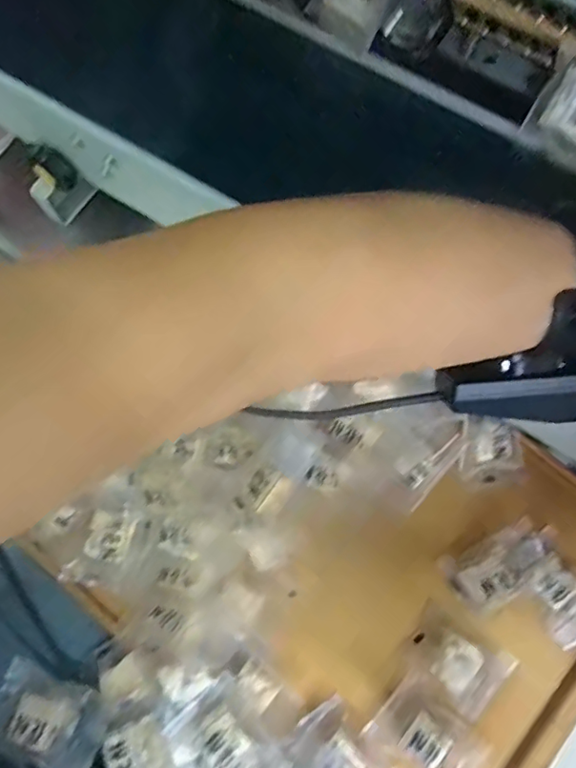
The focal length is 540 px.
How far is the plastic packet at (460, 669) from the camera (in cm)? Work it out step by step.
Endpoints: (411, 632), (498, 691)
Actual size ≈ 7.5 cm
Size in the image = √((498 - 411)² + (691 - 632)²) = 105 px
Distance = focal length × actual size / size in the image = 540 × 7.5 / 105 = 38.6 cm
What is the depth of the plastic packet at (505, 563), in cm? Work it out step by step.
Endpoints: (452, 588), (554, 532)
Actual size ≈ 8.7 cm
Size in the image = √((554 - 452)² + (588 - 532)²) = 116 px
Distance = focal length × actual size / size in the image = 540 × 8.7 / 116 = 40.5 cm
